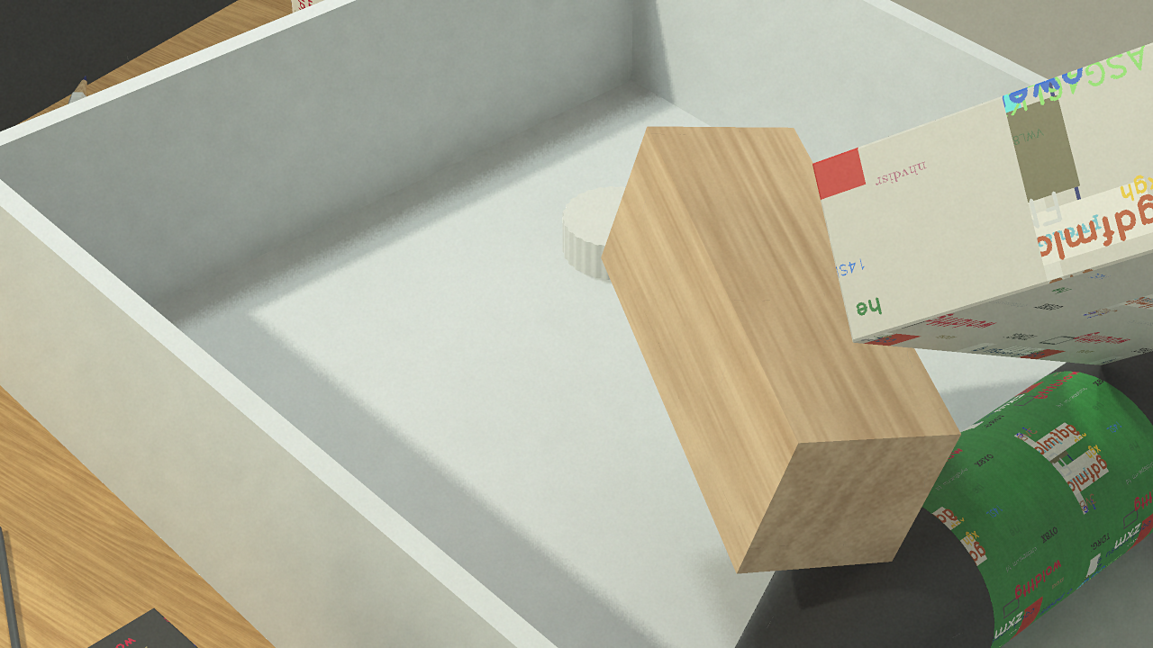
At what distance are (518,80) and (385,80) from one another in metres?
0.092

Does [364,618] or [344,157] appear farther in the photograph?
[344,157]

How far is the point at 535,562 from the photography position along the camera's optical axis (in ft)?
2.875

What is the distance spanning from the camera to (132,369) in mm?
835

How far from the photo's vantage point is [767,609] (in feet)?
2.545

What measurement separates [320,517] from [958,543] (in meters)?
0.233

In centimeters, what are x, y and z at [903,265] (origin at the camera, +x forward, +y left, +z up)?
(66.9, -10.3, 1.9)

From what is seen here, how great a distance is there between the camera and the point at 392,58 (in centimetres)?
103.9

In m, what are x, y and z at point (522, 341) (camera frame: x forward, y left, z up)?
(0.990, 0.025, -0.008)

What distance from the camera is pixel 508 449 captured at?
0.931 meters

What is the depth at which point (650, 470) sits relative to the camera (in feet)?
3.020

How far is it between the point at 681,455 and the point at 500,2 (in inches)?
10.84

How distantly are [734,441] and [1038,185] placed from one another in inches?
6.11

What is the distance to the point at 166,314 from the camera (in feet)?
3.298

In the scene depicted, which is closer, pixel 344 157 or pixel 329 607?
pixel 329 607

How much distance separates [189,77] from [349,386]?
6.16 inches

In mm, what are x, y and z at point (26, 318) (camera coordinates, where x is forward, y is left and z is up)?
(904, 233, 2)

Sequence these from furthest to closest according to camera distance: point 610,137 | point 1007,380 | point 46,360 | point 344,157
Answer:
1. point 610,137
2. point 344,157
3. point 1007,380
4. point 46,360

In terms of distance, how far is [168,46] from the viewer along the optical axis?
120.3 cm

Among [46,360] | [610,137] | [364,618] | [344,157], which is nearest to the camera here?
[364,618]

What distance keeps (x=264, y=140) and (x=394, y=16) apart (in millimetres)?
88

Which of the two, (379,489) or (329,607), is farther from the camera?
(379,489)

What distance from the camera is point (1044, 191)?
2.114ft
